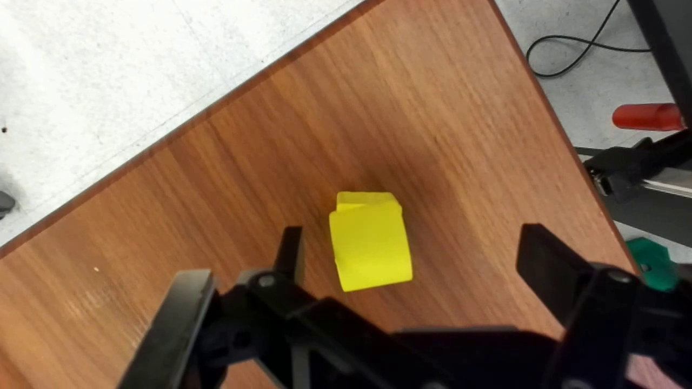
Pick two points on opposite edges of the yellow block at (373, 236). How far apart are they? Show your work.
Real size ≈ 2.9 cm
Opposite edges: (332, 244), (405, 231)
Apparent size = √((405 − 332)² + (244 − 231)²) = 74 px
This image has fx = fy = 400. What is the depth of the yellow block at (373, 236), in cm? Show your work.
Depth = focal length × real size / apparent size = 400 × 2.9 / 74 = 15.7 cm
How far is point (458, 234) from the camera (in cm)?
20.5
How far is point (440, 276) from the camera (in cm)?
21.0
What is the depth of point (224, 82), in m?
0.905
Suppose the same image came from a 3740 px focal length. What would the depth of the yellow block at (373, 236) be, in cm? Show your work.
Depth = focal length × real size / apparent size = 3740 × 2.9 / 74 = 146.6 cm
